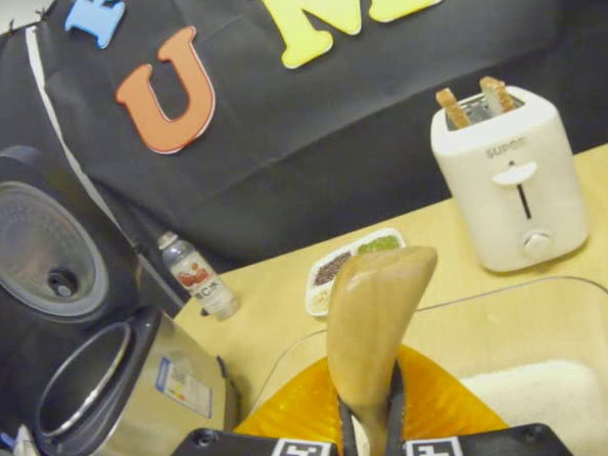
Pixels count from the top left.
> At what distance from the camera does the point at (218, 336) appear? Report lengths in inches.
Roughly 21.3 in.
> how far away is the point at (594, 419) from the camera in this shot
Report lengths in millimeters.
Roughly 114 mm.
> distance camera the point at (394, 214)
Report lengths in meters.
Roughly 0.681 m.
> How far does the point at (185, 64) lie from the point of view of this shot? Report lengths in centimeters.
Roughly 65.8 cm.
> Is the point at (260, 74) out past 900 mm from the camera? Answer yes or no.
No.
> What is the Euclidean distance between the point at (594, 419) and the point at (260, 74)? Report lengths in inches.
Roughly 30.8 in.
